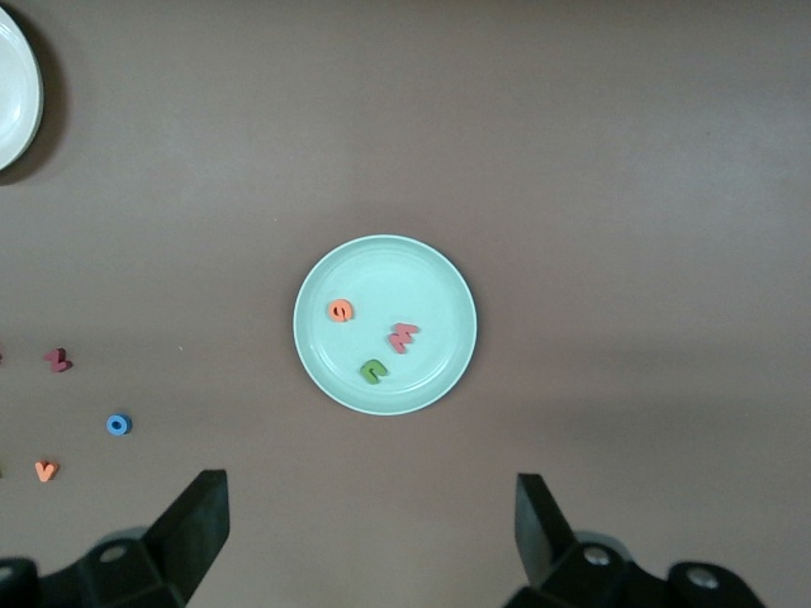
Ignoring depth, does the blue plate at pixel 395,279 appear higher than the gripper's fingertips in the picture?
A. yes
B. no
A
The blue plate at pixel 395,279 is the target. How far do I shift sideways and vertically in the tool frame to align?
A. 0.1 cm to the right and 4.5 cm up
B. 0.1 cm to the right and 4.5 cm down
A
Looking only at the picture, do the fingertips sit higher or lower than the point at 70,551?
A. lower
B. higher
B
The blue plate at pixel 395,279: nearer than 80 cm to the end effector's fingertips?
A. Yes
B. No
A
